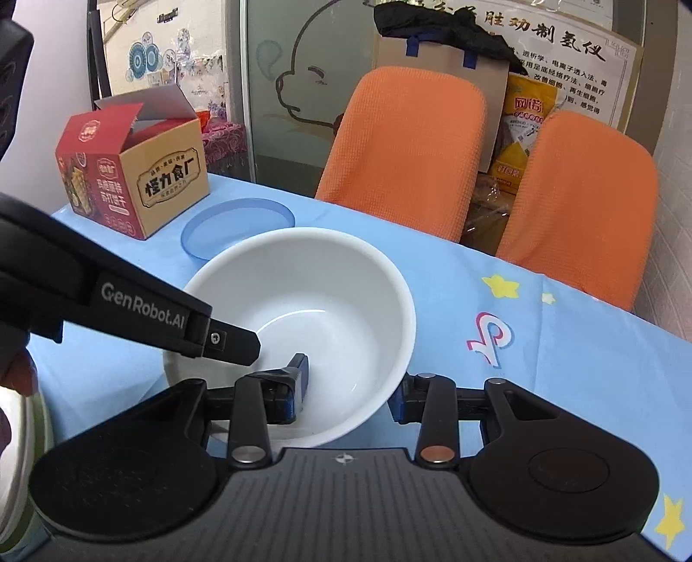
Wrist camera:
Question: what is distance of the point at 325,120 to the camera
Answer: 131.9cm

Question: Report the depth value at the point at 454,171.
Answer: 63.1cm

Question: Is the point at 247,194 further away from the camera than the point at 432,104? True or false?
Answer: false

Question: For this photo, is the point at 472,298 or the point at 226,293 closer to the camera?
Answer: the point at 226,293

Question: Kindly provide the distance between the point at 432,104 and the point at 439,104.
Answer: 1.6cm

